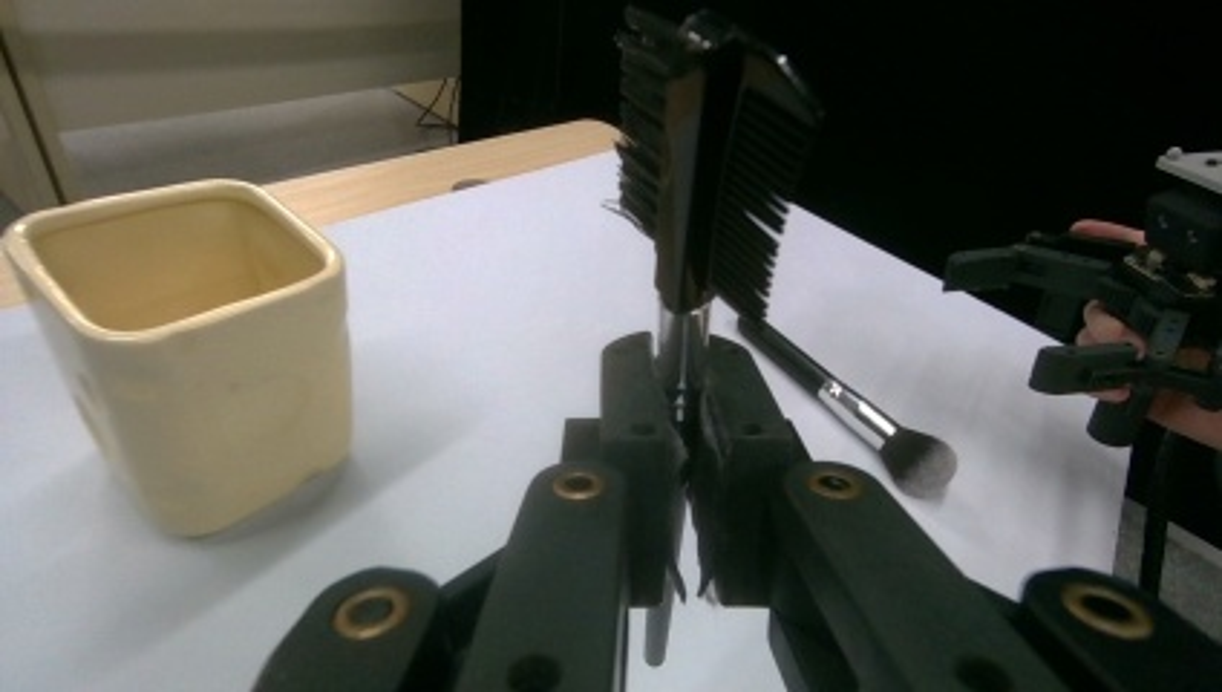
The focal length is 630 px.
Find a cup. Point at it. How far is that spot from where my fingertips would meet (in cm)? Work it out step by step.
Where the fingertips would meet: pixel (665, 387), depth ≈ 11.4 cm
Cup: pixel (185, 347), depth ≈ 18.7 cm
Forward = object depth - fingertip depth = 18.7 - 11.4 = 7.3 cm
Right of the fingertips ≈ -13.8 cm
Down from the fingertips ≈ -0.7 cm
Total distance = √(forward² + right² + down²) = √(7.3² + (-13.8)² + (-0.7)²) = 15.6 cm
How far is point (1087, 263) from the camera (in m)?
0.34
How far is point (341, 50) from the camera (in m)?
1.52
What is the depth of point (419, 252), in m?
0.42
